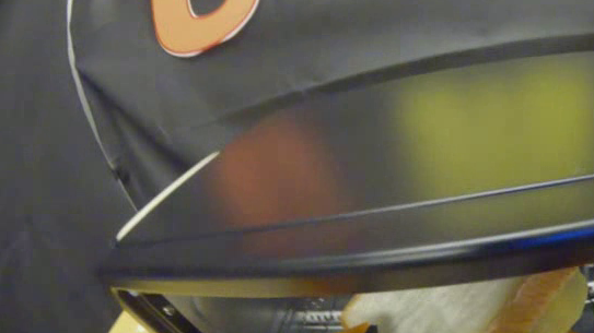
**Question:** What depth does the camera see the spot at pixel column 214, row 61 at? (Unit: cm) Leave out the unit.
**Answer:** 64.1

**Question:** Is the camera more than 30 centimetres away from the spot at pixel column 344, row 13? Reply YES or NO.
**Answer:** YES

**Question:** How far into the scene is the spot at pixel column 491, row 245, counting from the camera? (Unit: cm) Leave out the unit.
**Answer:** 7.1

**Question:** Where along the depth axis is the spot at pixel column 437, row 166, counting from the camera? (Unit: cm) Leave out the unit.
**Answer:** 11.3

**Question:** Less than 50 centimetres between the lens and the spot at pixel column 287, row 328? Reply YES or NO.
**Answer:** YES

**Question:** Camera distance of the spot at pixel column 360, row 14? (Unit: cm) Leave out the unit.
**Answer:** 51.6

